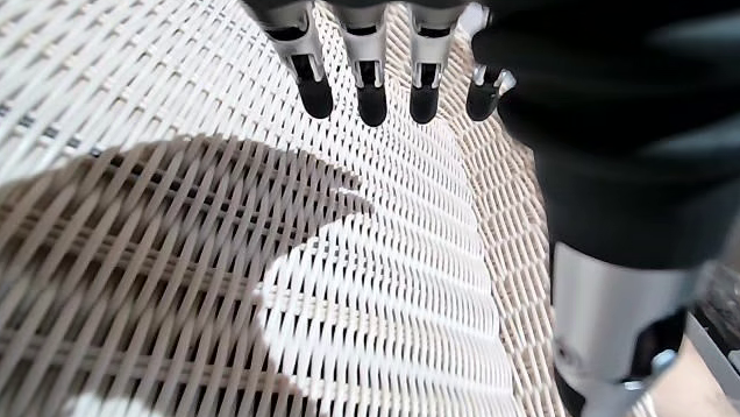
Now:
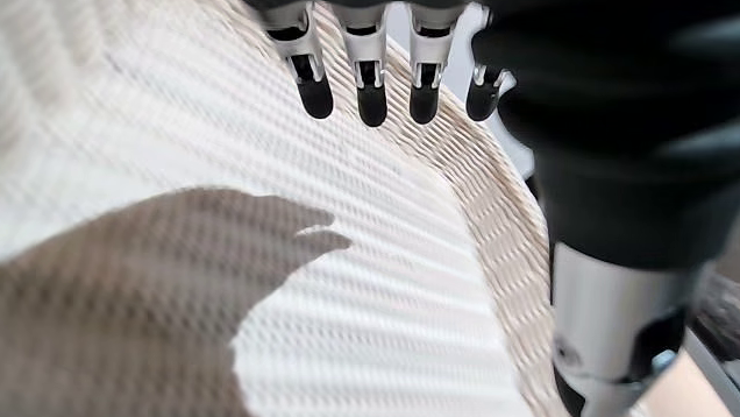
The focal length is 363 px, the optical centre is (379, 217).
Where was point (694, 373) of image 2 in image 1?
[696, 360]
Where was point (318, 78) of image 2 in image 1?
on the gripper
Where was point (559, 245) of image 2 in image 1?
on the gripper
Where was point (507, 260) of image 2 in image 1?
[506, 211]
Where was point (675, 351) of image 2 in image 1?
on the gripper
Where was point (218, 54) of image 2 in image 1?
out of view
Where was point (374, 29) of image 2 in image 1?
on the gripper
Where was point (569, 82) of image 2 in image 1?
on the gripper
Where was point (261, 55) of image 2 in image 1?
out of view
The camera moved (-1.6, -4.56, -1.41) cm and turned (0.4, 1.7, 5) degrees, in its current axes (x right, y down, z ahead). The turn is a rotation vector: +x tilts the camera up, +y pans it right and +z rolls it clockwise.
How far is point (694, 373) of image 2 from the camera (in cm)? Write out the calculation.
Same point in image 1: (696, 360)
Lens distortion: small
Without the rotation = (696, 360) rotated by (-0.4, -1.7, -5) degrees = (689, 332)
Disparity in y = 332 - 373 = -41 px
Pixels from centre = 332 - 217 = 115 px
Depth = (focal length × move down - pixels from centre × move ahead) / disparity = (363 × (-4.56) - 115 × (-1.41)) / (-41) = (-1655.28 - (-162.15)) / (-41) = -1493.13 / (-41) = 36.4 cm
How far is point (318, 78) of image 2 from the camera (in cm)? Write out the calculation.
Same point in image 1: it moves with the camera, so can't triangulate
Depth ≈ 13.7 cm
